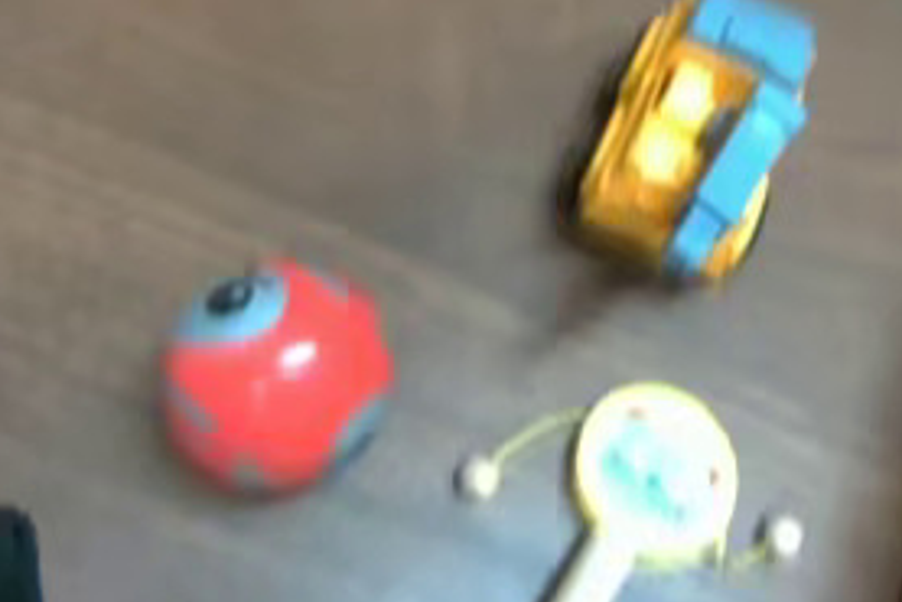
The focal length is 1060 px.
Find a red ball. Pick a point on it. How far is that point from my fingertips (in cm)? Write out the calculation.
Where the fingertips would meet: pixel (557, 563), depth ~ 9.5 cm
Red ball: pixel (278, 359), depth ~ 25.5 cm
Forward = object depth - fingertip depth = 25.5 - 9.5 = 16.0 cm
Right of the fingertips ~ -6.9 cm
Down from the fingertips ~ 0.7 cm
Straight-line distance = sqrt(forward**2 + right**2 + down**2) = sqrt(16.0**2 + (-6.9)**2 + 0.7**2) = 17.4 cm
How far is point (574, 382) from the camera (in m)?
0.33
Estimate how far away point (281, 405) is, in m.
0.26
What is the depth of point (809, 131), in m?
0.41
